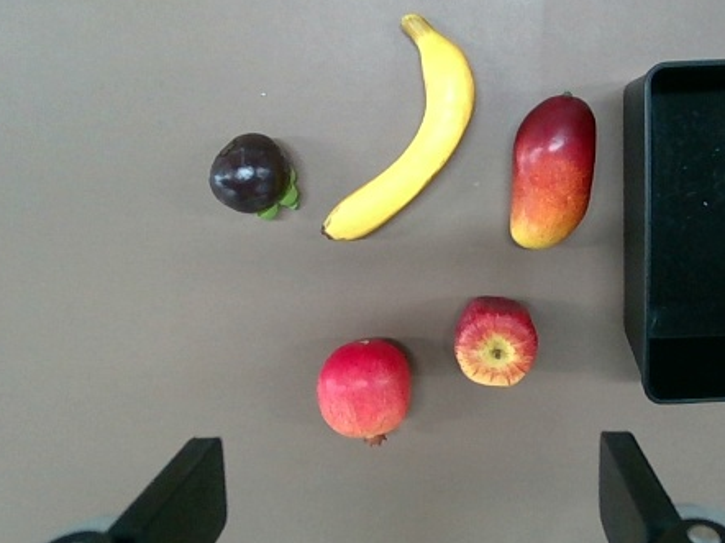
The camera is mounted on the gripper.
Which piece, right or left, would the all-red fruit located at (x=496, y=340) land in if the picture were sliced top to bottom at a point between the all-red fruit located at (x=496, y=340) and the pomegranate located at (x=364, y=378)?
Right
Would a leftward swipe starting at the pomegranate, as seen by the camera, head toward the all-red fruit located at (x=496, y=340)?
No
